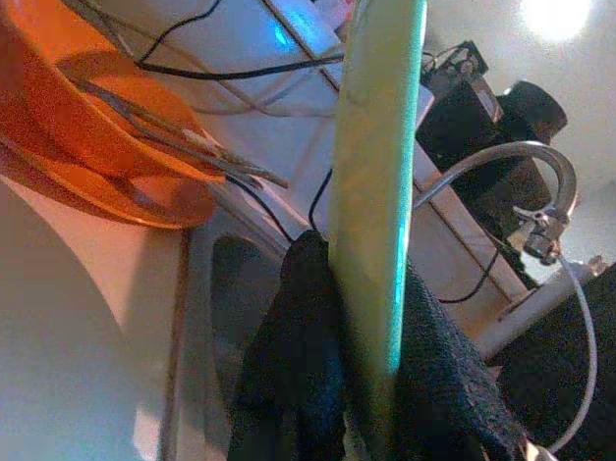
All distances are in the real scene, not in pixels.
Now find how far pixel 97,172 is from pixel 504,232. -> 63.5 centimetres
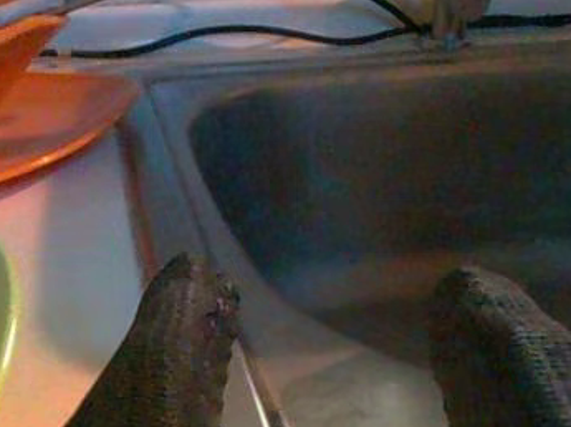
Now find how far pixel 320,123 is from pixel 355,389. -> 33.4 centimetres
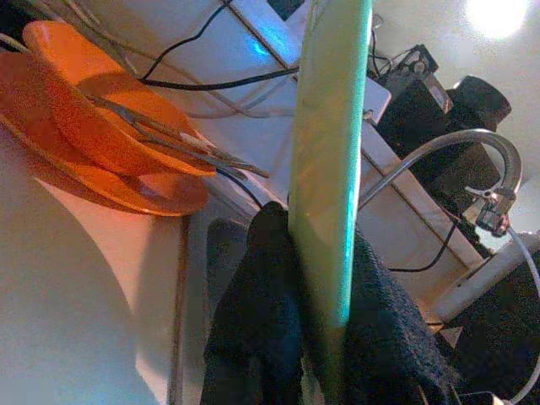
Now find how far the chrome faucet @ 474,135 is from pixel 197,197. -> 41.4 centimetres
